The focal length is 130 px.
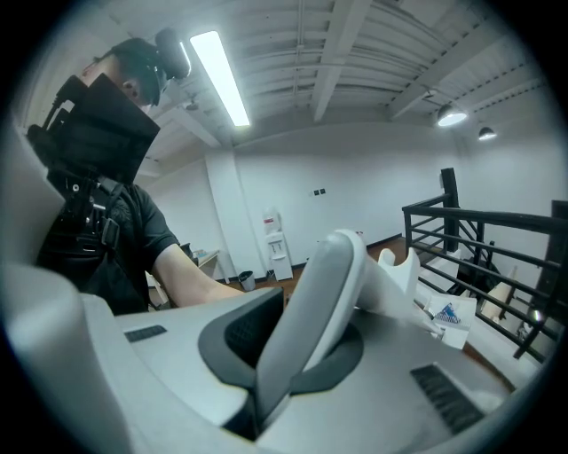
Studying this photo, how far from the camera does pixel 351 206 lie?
7.788 ft

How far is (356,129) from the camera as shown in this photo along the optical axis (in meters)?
2.17

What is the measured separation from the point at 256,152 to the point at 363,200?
2225 mm

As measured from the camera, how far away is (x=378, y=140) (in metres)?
2.17

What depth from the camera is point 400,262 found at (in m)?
1.67

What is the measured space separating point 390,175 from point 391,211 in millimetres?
760

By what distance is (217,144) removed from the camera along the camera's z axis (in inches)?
81.30

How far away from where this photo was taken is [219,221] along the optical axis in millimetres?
2299

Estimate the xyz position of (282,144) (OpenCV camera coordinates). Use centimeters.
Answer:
(-4.0, -148.5, 224.5)

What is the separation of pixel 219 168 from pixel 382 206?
10.541ft

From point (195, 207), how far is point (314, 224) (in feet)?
7.72

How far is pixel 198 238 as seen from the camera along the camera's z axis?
8.048 feet

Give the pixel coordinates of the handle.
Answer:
[328, 285]

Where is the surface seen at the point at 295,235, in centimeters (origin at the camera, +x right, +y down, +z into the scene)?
(19.0, 20.3, 246.0)

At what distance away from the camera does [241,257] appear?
2397mm
